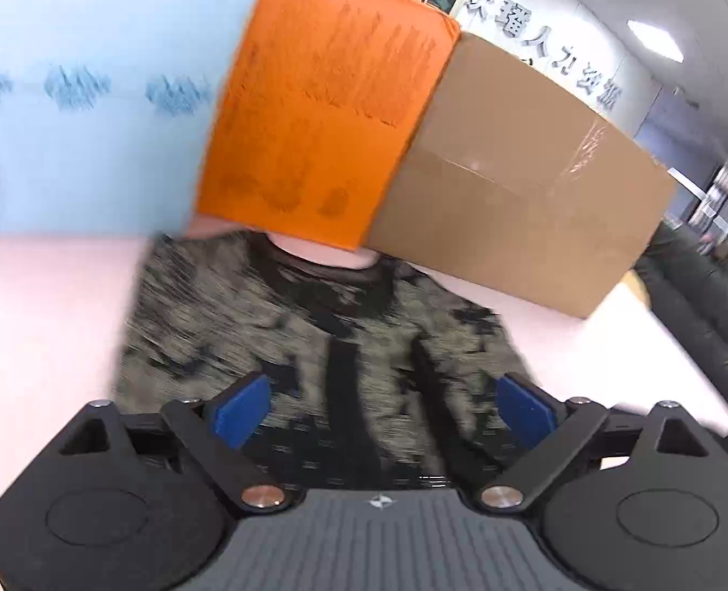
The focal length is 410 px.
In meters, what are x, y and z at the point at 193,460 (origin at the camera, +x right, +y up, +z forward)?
(-0.034, -0.033, 0.072)

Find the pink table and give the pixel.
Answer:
(28, 318)

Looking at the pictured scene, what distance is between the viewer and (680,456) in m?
0.06

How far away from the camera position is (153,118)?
0.867ft

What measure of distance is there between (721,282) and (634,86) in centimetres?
480.5

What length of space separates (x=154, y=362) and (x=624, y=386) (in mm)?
561

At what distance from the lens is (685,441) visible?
2.71 inches

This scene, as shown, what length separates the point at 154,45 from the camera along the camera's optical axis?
0.23 m

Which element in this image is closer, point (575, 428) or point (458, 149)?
point (575, 428)

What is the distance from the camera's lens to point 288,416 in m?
0.26

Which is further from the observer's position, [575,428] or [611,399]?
[611,399]

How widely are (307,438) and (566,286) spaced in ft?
1.53

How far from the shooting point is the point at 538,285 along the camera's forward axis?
21.49 inches

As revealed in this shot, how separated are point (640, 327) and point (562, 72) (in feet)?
15.44

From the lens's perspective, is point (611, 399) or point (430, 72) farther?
point (611, 399)

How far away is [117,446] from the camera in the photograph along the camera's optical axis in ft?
0.23

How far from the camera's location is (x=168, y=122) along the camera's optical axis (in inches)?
10.75

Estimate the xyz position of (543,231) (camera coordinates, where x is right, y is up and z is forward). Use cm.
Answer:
(23.5, 8.3, 49.2)
